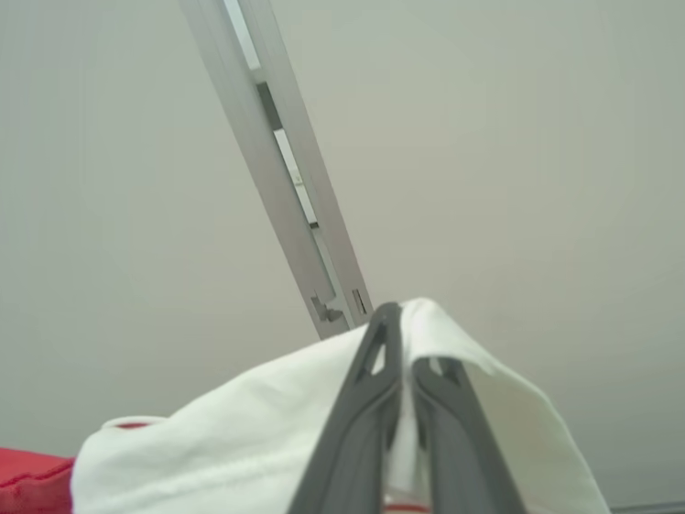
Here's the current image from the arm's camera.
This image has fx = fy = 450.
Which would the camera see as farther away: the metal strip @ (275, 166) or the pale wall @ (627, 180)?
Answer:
Checking the metal strip @ (275, 166) against the pale wall @ (627, 180), the farther from the camera turns out to be the metal strip.
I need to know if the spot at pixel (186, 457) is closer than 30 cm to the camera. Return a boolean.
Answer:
True
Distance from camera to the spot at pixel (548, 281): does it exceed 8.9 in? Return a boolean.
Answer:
True
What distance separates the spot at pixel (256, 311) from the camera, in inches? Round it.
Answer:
In camera coordinates, the spot at pixel (256, 311) has a depth of 23 in.
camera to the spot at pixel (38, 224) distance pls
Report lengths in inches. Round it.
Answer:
Seen from the camera, the spot at pixel (38, 224) lies at a depth of 24 in.
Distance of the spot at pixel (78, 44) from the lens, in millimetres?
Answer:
From where the picture was taken, the spot at pixel (78, 44) is about 509 mm away.
